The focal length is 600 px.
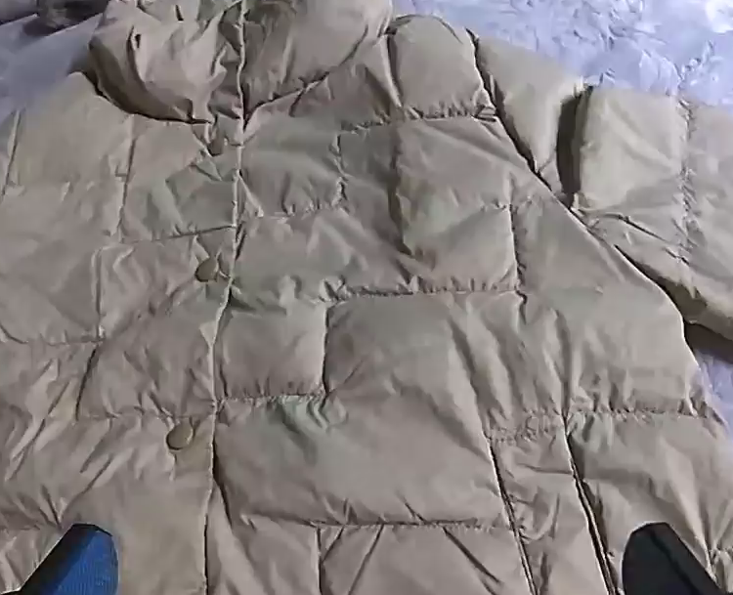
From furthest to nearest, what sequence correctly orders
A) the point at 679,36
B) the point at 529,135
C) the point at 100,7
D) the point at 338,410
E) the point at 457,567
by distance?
the point at 100,7 > the point at 679,36 > the point at 529,135 > the point at 338,410 > the point at 457,567

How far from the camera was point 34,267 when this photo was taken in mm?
371

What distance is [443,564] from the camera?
0.799 ft

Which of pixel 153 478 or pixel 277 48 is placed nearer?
pixel 153 478

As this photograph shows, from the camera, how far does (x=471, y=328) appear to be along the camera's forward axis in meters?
0.29

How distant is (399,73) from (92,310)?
0.25 metres

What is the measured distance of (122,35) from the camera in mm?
400

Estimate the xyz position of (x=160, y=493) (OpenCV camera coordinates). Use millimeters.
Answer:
(-101, 95, 271)

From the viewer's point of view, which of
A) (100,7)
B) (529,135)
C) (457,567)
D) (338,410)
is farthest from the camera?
(100,7)

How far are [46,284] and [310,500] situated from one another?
23.8cm

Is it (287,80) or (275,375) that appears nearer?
(275,375)

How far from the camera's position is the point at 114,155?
0.40m

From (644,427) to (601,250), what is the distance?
0.324 ft

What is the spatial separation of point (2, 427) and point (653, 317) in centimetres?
37.6

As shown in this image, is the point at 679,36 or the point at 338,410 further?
the point at 679,36

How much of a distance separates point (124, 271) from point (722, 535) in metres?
0.37

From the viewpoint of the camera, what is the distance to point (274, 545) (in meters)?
0.26

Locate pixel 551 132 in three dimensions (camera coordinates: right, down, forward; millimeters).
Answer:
(114, -105, 353)

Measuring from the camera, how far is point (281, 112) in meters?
0.41

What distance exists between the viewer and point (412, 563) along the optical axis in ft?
0.81

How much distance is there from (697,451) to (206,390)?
9.86 inches

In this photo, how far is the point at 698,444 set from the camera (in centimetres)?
25.4

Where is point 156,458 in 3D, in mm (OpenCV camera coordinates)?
(-107, 80, 285)
